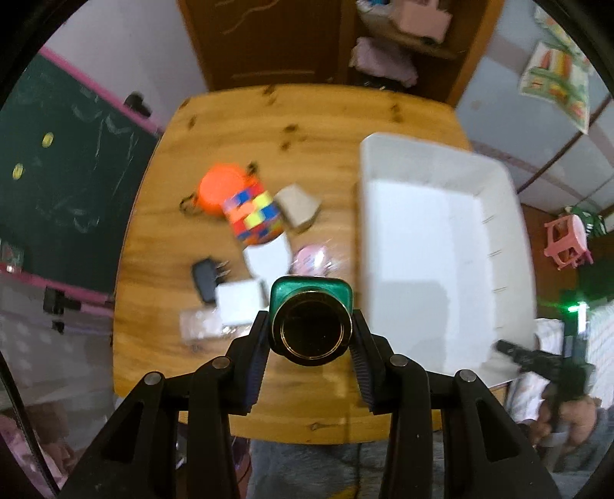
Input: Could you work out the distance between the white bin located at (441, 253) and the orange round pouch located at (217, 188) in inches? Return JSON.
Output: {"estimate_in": 13.1}
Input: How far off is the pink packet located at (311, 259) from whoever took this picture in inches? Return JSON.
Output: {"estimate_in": 11.5}
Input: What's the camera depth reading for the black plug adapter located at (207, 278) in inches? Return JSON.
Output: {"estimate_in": 11.2}
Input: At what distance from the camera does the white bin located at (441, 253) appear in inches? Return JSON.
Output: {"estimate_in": 12.1}
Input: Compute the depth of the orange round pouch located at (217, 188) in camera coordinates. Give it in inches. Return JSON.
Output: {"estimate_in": 11.6}
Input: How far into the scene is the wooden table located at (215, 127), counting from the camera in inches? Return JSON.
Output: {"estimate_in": 15.3}
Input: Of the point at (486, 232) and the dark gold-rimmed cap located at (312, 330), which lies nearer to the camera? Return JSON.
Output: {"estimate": "dark gold-rimmed cap located at (312, 330)"}
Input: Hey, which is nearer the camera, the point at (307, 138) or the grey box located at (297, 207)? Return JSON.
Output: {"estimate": "grey box located at (297, 207)"}
